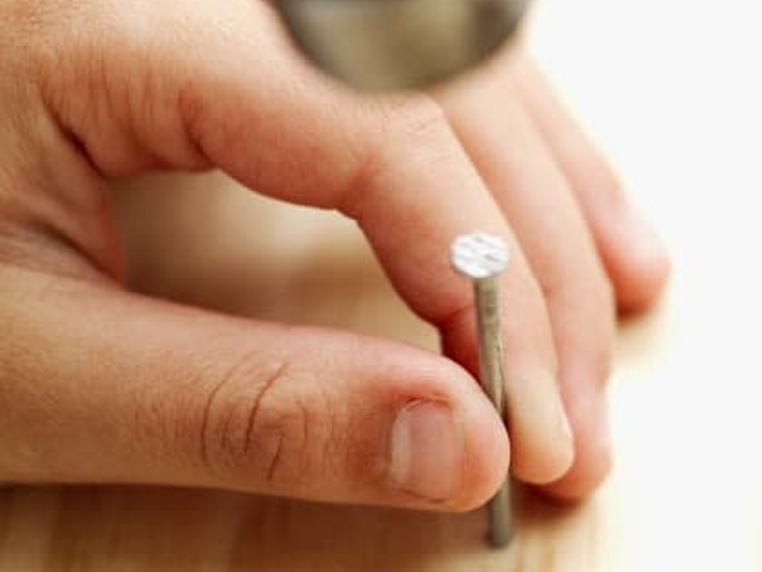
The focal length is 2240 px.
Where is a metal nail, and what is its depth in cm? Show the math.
Pixel: (490, 349)
Edge pixels: (479, 233), (505, 545)
Apparent span = sqrt((505 - 479)**2 + (545 - 233)**2) = 313 px
True span ~ 4.0 cm
Distance from the camera = focal length * true span / apparent span = 2240 * 4.0 / 313 = 28.6 cm
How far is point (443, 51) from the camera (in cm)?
23.0
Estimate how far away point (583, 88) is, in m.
0.376
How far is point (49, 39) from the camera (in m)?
0.311
